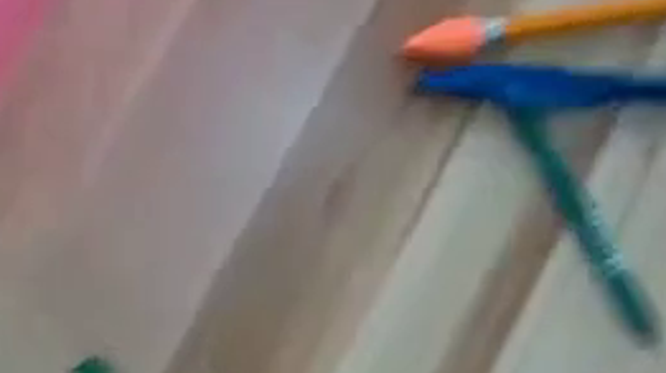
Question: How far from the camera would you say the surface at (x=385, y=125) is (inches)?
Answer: It's about 9.9 inches away.

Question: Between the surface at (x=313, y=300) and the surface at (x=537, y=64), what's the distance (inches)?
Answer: Best guess: 4.1 inches.

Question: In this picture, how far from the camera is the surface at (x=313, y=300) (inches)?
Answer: Maybe 9.3 inches.

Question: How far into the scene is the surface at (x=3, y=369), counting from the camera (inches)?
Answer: Roughly 8.3 inches.

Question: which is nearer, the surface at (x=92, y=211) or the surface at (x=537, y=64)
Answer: That's the surface at (x=92, y=211).

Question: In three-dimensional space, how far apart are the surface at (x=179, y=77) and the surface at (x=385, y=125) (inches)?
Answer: Just about 2.4 inches.

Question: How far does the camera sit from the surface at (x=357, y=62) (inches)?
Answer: I'd estimate 9.9 inches.

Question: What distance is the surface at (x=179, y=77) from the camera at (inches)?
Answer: 9.3 inches or so.

